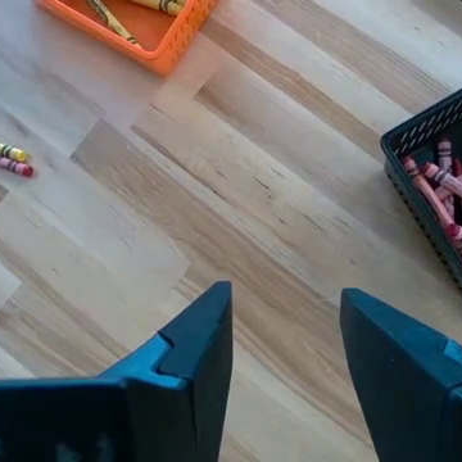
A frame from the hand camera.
* **lateral correction for the reddish crayon at x=434, y=173:** Right
* **the yellow crayon at x=3, y=149 lateral position vs fingertips:** 0.194 metres to the left
* **wrist-cam gripper alignment to the orange basket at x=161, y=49:** 0.071 metres to the left / 0.071 metres up
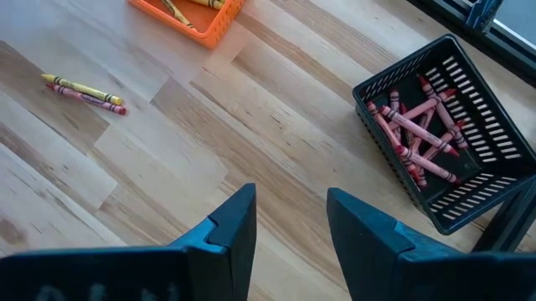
* **lateral correction for the red crayon at x=429, y=137:** Right
* **the yellow crayon at x=110, y=99 lateral position vs fingertips:** 0.189 metres to the left
* **wrist-cam gripper alignment to the orange basket at x=196, y=12:** 0.098 metres to the left / 0.095 metres up
